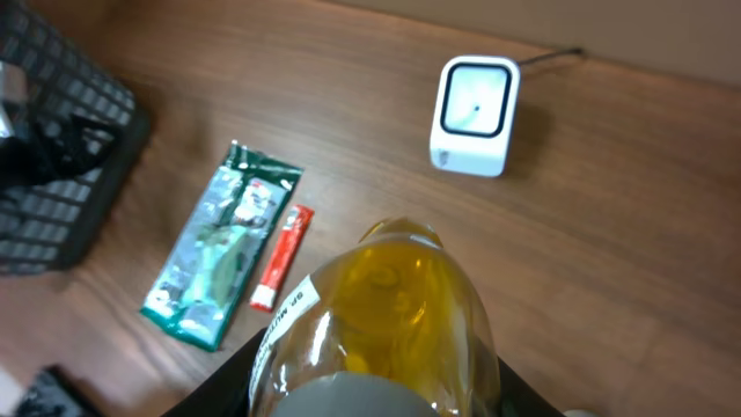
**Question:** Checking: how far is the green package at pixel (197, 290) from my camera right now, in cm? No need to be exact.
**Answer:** About 50cm

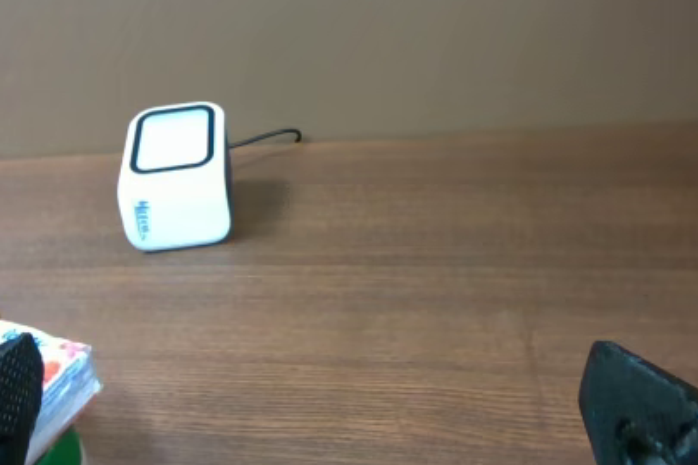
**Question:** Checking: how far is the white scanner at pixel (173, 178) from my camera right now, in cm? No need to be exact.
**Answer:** About 45cm

